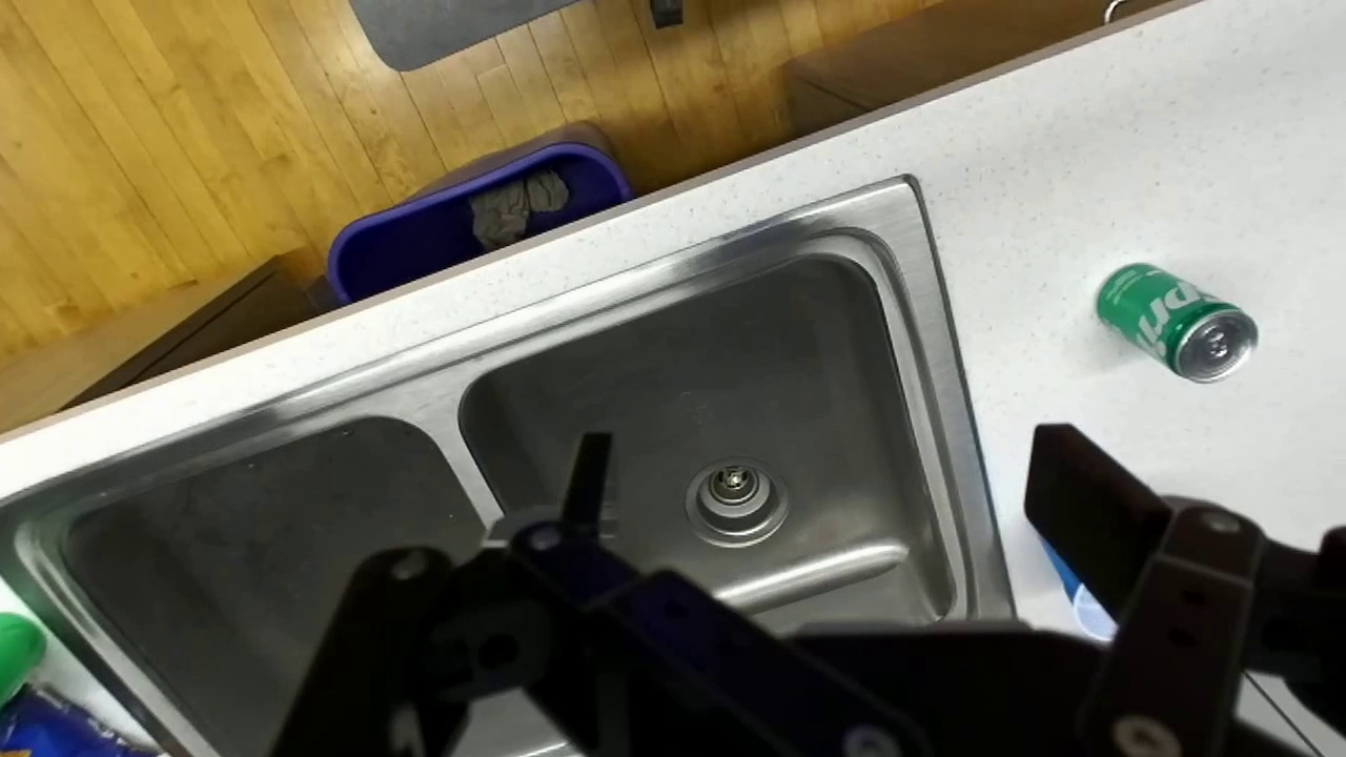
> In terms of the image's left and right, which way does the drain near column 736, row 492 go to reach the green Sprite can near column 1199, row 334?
right
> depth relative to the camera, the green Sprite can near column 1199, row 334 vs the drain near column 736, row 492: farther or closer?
closer
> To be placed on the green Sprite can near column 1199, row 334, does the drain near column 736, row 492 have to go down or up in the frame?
up
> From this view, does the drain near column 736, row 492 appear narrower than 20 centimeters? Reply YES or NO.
YES
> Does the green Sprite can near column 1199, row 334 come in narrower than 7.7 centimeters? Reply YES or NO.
YES
